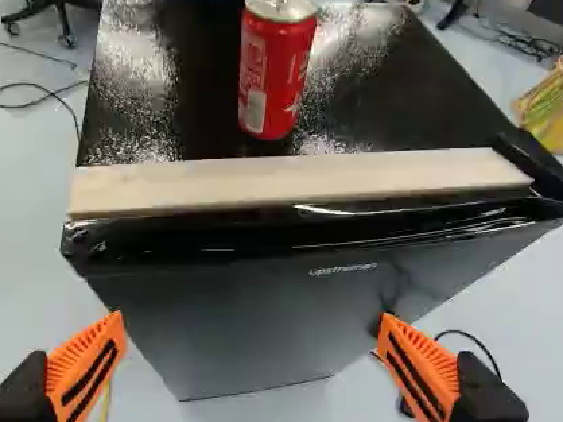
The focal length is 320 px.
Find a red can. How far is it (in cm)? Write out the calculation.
Position in the image: (278, 61)
Opposite edges: (240, 58), (307, 70)
Apparent span = √((307 − 240)² + (70 − 58)²) = 68 px
Actual span ≈ 5.5 cm
Distance = focal length × actual span ÷ apparent span = 320 × 5.5 ÷ 68 = 25.9 cm
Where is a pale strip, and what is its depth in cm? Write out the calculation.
Position in the image: (291, 182)
Opposite edges: (71, 194), (518, 169)
Apparent span = √((518 − 71)² + (194 − 169)²) = 448 px
Actual span ≈ 42.5 cm
Distance = focal length × actual span ÷ apparent span = 320 × 42.5 ÷ 448 = 30.4 cm
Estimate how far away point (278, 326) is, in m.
0.447
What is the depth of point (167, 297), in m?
0.310
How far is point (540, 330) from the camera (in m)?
1.137
